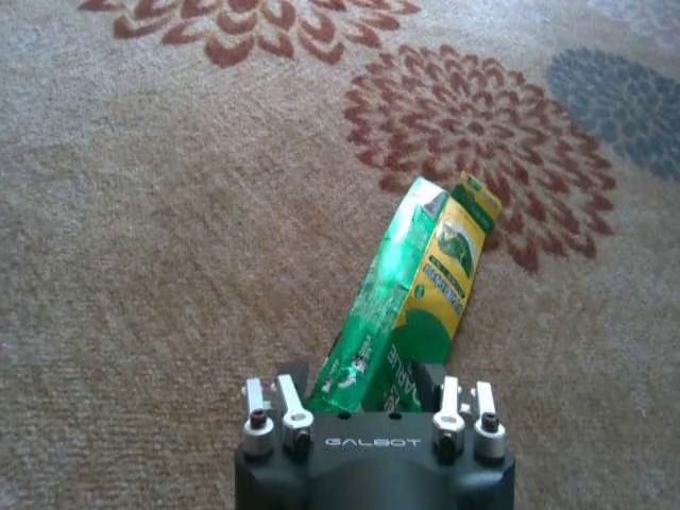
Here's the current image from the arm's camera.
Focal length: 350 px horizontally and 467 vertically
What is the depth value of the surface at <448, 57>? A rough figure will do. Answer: 0.47 metres.
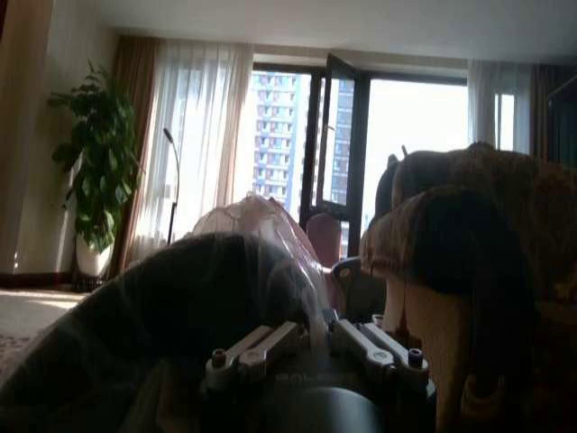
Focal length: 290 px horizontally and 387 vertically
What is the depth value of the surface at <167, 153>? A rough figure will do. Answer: 3.50 metres.
